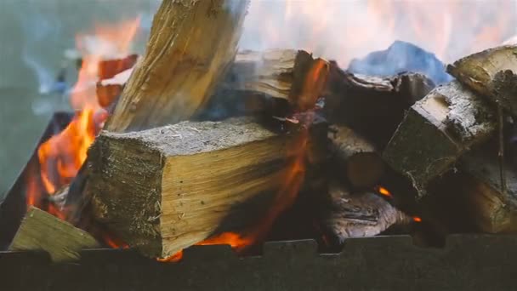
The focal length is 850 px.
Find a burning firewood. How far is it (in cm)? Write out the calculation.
Location: (187, 179)
Edges: (93, 200), (323, 145)
Size in pixels = sqrt((323 - 93)**2 + (200 - 145)**2) = 236 px
True size ~ 24.0 cm
Distance = focal length * true size / size in pixels = 850 * 24.0 / 236 = 86.4 cm
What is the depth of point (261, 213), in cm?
93.6
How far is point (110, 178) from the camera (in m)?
0.878
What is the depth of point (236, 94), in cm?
97.2
